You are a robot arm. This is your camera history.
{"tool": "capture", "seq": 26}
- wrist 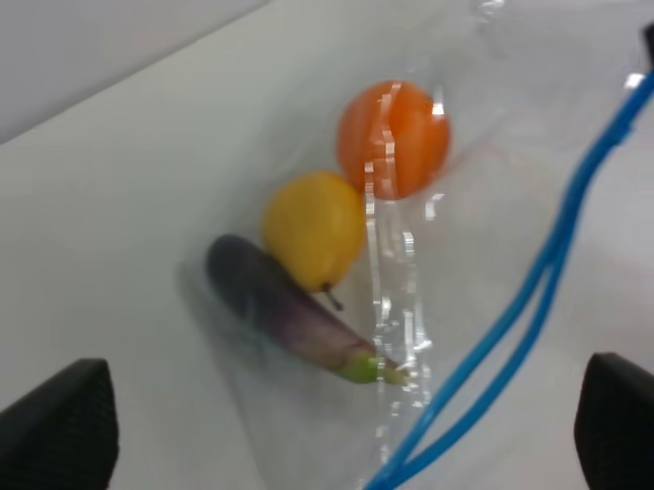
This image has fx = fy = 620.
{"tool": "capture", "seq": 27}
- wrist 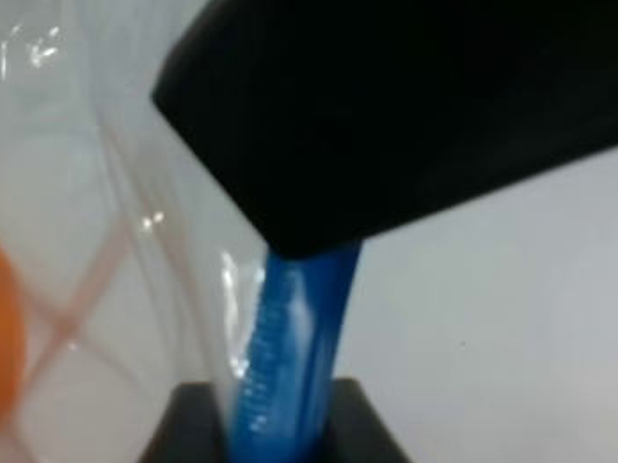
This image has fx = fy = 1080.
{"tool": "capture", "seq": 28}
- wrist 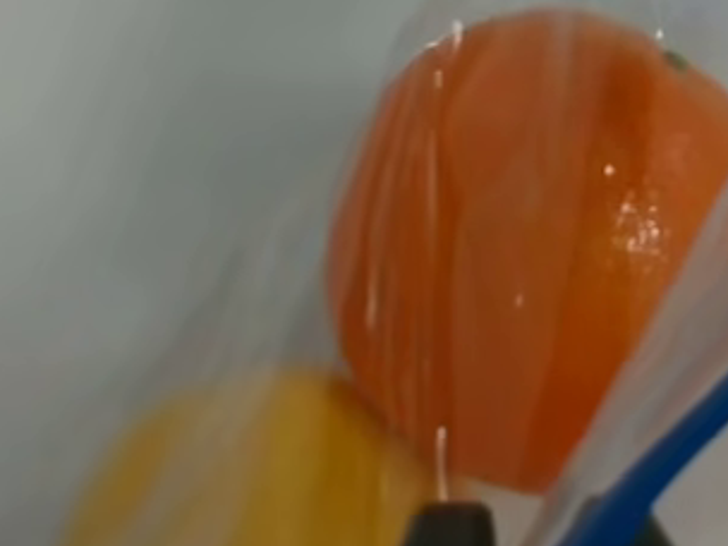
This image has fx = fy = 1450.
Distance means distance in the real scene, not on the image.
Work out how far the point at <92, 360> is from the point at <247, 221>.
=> 42 millimeters
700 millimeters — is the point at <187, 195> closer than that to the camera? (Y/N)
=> Y
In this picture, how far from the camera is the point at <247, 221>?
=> 302 millimeters
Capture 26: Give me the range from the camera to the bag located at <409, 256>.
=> 444 millimeters
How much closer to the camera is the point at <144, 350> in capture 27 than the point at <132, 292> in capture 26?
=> 172 millimeters
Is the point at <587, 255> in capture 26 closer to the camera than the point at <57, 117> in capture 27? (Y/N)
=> N
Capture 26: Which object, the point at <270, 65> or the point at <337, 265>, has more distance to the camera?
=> the point at <270, 65>
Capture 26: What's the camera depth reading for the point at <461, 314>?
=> 417 millimeters
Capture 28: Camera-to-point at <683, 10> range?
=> 289 millimeters
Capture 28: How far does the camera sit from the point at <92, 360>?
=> 301 millimeters
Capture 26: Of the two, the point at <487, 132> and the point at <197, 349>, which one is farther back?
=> the point at <487, 132>
